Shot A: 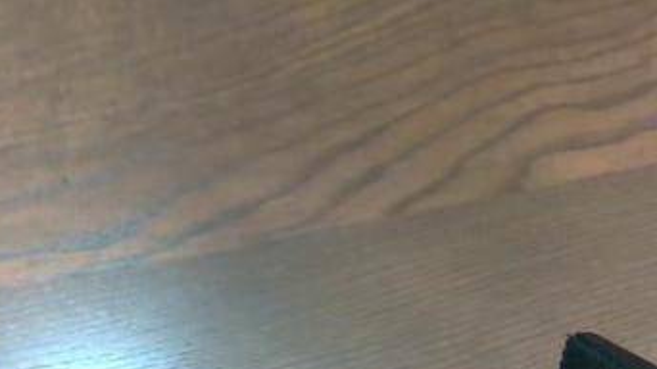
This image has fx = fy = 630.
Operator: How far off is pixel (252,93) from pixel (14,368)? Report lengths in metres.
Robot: 0.204 m
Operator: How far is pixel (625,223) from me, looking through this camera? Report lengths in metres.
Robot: 0.385 m
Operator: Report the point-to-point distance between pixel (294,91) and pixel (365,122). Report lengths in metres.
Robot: 0.044 m
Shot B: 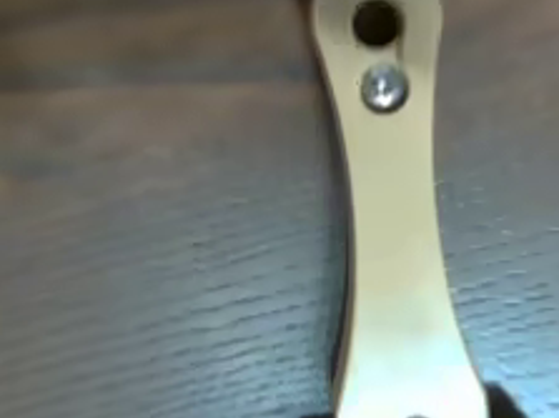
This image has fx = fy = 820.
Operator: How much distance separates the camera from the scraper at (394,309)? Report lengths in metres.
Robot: 0.170 m
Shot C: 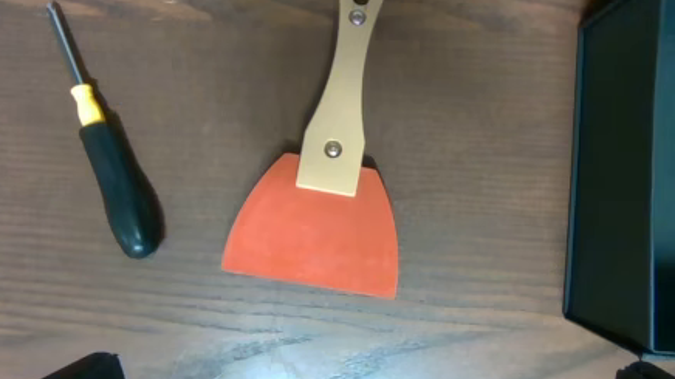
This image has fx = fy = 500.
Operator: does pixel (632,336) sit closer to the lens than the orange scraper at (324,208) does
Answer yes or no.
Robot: Yes
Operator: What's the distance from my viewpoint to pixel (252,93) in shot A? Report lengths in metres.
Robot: 0.347 m
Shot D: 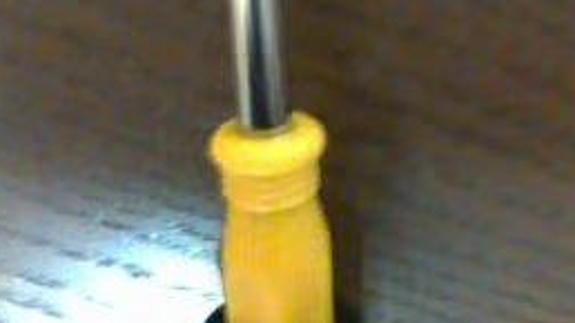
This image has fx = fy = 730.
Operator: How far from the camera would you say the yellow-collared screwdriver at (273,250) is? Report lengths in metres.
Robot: 0.069 m
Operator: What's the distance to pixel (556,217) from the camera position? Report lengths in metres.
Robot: 0.081 m
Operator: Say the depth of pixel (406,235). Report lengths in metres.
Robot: 0.083 m
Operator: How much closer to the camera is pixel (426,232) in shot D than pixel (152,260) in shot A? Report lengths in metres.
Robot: 0.261 m
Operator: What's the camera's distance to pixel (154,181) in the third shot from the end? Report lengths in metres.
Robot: 0.179 m
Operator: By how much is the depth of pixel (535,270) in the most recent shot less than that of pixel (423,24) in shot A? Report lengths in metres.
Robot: 0.275 m
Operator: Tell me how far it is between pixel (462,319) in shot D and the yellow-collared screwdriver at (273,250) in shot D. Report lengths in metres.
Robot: 0.032 m
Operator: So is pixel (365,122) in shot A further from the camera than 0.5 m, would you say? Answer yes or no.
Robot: No
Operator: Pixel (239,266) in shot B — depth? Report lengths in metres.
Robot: 0.183 m
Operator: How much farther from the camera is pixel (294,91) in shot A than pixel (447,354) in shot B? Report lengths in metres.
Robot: 0.179 m
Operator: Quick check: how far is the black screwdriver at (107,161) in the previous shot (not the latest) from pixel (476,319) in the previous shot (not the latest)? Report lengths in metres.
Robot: 0.225 m
